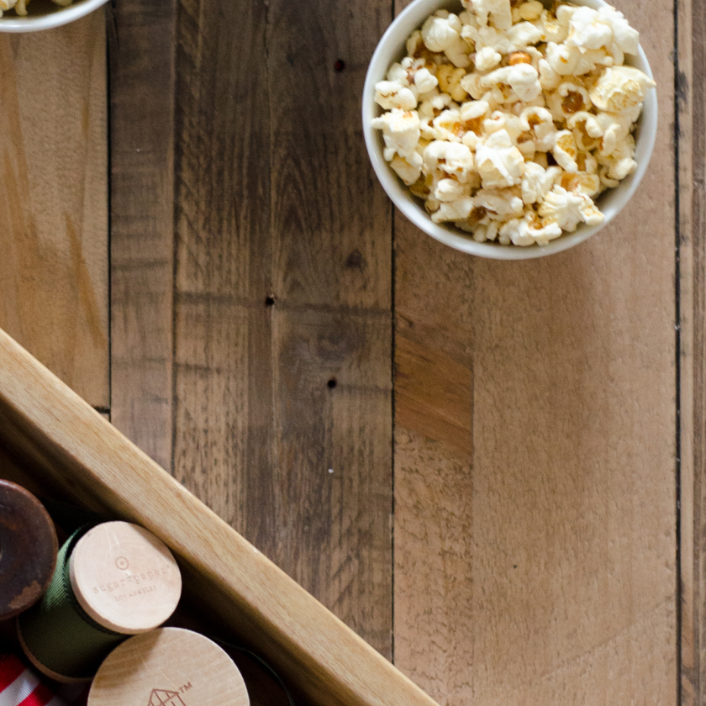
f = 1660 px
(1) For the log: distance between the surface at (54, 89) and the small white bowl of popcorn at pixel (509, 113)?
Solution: about 20.0 centimeters
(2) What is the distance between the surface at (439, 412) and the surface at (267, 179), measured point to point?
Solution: about 13.0 centimeters
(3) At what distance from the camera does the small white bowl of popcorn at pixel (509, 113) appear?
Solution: about 67.8 centimeters
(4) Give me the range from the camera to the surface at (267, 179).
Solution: about 74.1 centimeters
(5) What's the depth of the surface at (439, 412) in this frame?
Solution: about 74.3 centimeters
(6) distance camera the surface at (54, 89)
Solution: about 73.7 centimeters
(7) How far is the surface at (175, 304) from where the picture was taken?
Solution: about 74.0 centimeters
